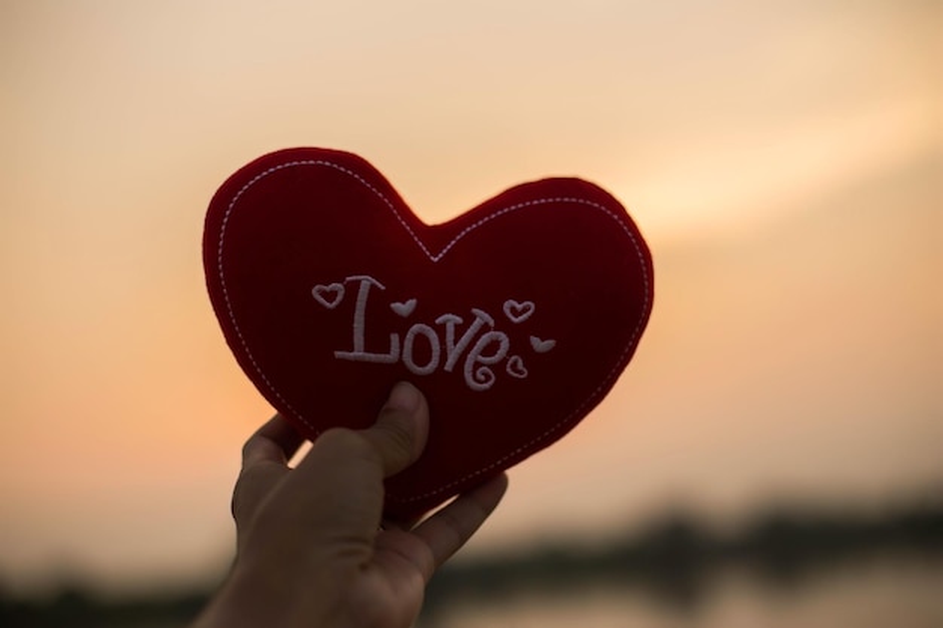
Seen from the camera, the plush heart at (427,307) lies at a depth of 665 mm.
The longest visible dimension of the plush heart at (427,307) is 180 mm.
